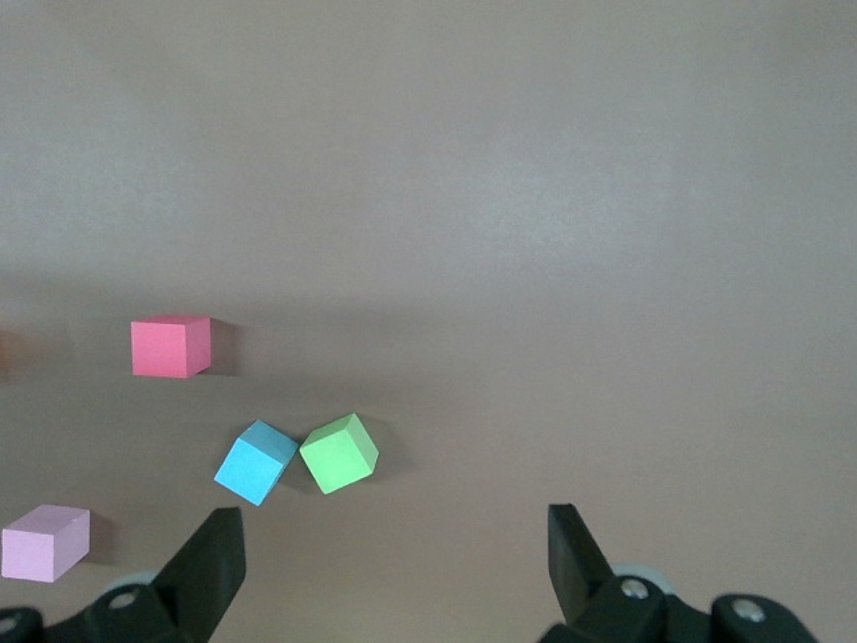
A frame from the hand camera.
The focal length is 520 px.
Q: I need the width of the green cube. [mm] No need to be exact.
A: Approximately 74 millimetres
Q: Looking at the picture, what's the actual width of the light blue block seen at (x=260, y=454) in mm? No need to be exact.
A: Approximately 59 millimetres
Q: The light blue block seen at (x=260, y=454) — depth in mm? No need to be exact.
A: Approximately 565 millimetres
